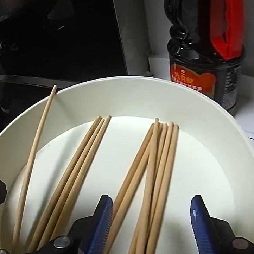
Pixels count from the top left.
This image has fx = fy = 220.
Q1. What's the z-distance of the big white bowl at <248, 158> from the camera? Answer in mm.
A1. 154 millimeters

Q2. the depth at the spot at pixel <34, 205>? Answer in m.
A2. 0.22 meters

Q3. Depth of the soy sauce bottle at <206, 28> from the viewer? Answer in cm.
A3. 21 centimeters

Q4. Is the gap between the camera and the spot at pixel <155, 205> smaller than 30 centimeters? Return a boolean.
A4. True

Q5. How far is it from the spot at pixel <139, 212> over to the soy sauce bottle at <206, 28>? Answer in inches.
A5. 8 inches

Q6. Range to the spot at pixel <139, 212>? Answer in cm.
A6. 19 centimeters

